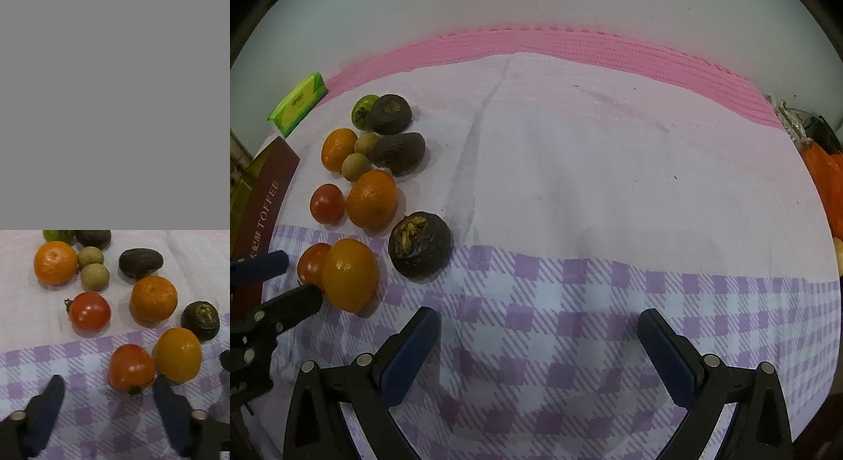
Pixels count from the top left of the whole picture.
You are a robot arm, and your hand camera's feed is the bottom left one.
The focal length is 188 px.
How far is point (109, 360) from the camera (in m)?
0.146
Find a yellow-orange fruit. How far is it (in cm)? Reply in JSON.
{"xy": [177, 354], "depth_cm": 12.3}
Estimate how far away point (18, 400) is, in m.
0.127
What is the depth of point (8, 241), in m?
0.190
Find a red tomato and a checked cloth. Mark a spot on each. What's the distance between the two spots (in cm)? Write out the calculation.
Red tomato: pixel (89, 311), depth ~ 13.4 cm
Checked cloth: pixel (80, 427), depth ~ 12.4 cm
Gap across the image ~ 8.6 cm
Depth gap = 13.4 - 12.4 = 1.0 cm
Distance = sqrt(gap across the image**2 + depth gap**2) = sqrt(8.6**2 + 1.0**2) = 8.7 cm
